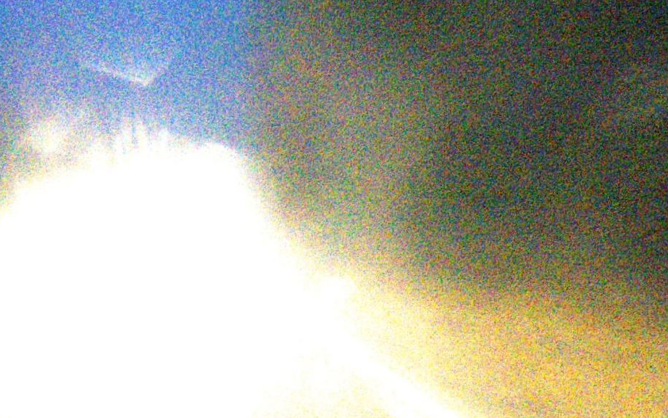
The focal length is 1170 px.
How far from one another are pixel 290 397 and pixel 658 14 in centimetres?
872

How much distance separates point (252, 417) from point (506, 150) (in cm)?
1717

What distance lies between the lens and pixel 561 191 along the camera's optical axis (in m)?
21.6

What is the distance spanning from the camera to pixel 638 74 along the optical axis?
2049cm

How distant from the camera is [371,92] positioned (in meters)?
39.9

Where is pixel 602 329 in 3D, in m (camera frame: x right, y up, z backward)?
(3.40, -1.46, -15.05)

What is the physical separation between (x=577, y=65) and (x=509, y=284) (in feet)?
13.8

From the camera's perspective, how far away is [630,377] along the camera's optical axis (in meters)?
12.5

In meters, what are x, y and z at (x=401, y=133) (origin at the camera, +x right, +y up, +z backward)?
(2.52, 2.68, -44.01)

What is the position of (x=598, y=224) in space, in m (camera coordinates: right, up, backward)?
(4.53, -0.26, -20.50)

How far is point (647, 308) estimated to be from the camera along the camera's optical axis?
1469 centimetres

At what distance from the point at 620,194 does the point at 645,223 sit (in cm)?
148

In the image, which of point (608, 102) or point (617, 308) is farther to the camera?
point (608, 102)

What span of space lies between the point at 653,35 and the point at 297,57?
15.5 m

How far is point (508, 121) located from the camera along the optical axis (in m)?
27.8

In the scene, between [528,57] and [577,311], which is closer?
[577,311]

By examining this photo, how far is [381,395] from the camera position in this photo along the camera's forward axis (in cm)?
1481

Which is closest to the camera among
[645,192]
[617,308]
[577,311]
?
[617,308]

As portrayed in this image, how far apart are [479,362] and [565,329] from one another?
1.76 m

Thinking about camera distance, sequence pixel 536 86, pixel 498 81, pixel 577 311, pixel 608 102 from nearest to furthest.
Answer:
pixel 577 311
pixel 608 102
pixel 536 86
pixel 498 81

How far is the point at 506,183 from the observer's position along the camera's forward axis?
2961cm

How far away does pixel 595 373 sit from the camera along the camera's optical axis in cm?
1338

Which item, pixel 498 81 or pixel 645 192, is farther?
pixel 498 81
